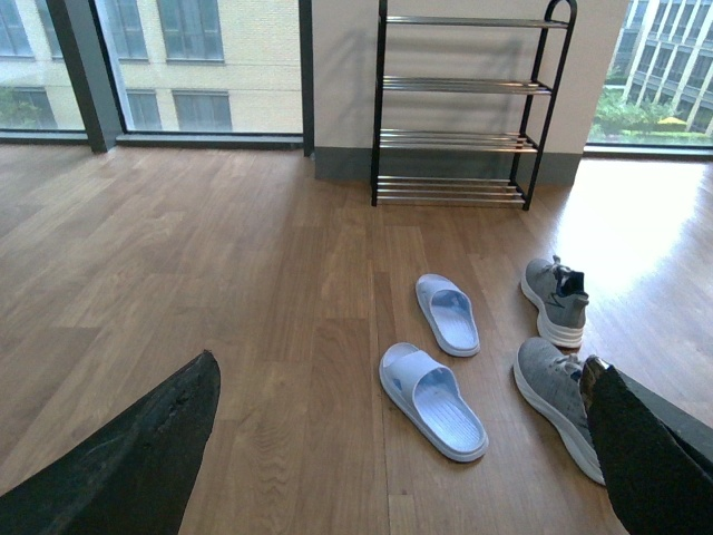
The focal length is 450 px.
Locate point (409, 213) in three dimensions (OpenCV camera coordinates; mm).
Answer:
(162, -183, 1361)

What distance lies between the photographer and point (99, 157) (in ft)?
5.880

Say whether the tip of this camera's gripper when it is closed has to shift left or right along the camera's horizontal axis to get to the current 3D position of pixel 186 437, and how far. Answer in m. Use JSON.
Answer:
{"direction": "left", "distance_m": 0.041}

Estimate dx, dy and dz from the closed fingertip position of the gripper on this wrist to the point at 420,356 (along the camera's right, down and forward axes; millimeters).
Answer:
(98, 116, 641)

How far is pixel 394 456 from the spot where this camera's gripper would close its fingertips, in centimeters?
62.0

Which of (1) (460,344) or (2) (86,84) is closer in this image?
(1) (460,344)

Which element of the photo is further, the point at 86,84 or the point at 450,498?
the point at 86,84

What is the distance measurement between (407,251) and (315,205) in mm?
386

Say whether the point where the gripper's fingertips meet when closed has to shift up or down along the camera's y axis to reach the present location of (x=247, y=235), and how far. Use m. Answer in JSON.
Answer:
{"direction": "up", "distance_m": 0.126}

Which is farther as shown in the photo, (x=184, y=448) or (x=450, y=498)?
(x=450, y=498)

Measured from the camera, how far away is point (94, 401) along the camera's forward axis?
72.7cm

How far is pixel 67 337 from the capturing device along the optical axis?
86.6 cm

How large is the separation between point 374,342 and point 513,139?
3.166ft

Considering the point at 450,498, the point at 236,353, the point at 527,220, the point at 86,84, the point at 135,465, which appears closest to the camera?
the point at 135,465

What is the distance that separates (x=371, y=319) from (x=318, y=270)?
22.5cm

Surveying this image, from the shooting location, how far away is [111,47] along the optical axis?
1.768 m

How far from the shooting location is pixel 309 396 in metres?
0.752

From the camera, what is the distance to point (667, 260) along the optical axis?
1154 millimetres

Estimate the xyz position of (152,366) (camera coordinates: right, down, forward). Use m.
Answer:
(-0.369, 0.167, 0.799)

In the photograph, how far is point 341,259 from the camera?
1.127 meters

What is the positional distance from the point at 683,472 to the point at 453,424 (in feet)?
2.155

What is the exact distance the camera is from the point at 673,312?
965 millimetres

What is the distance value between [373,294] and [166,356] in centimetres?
44.0

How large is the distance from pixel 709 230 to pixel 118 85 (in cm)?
220.1

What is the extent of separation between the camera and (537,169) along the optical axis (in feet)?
4.702

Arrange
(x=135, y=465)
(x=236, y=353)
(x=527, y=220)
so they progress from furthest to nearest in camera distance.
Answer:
1. (x=527, y=220)
2. (x=236, y=353)
3. (x=135, y=465)

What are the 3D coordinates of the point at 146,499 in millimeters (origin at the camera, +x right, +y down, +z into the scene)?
(-35, 37, 73)
